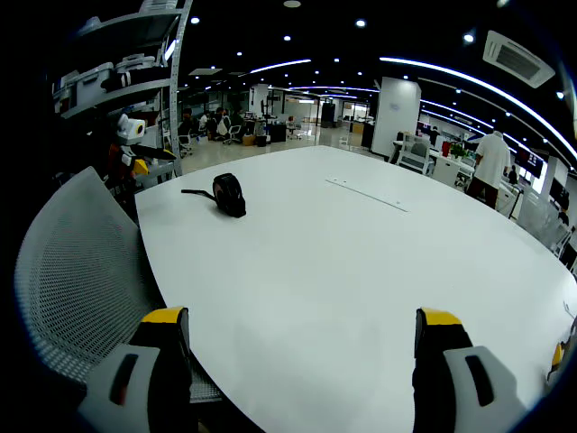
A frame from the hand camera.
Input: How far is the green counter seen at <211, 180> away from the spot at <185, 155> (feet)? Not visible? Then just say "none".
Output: none
Input: how much behind the spot at <294, 328> is the tape measure seen at <229, 194>
Report lengths in feet. Not visible? Then just say "none".
Output: 0.6 feet
